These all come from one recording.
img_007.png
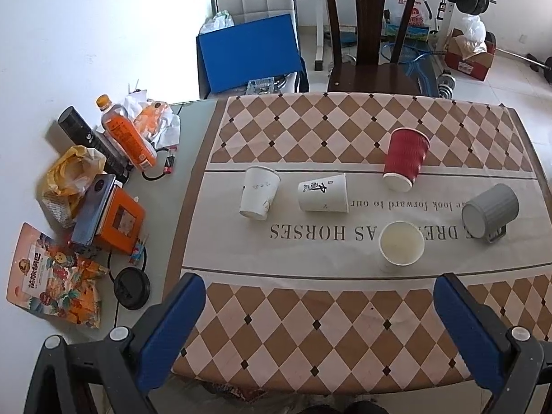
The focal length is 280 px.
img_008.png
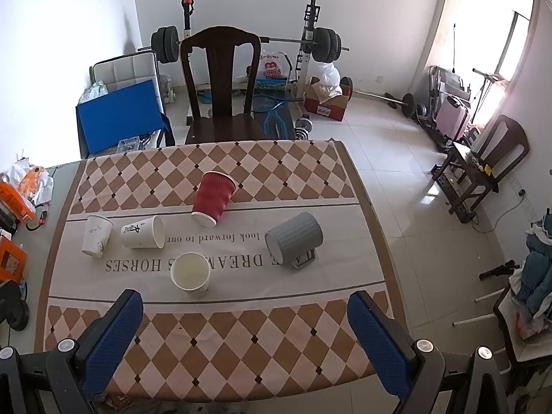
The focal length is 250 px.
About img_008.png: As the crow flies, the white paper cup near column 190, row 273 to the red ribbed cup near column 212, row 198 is 17.8 centimeters.
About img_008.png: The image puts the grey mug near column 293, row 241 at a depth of 49.5 centimeters.
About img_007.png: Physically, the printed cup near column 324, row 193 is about 9.2 centimeters in length.
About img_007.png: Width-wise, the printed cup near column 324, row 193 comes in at 6.1 centimeters.
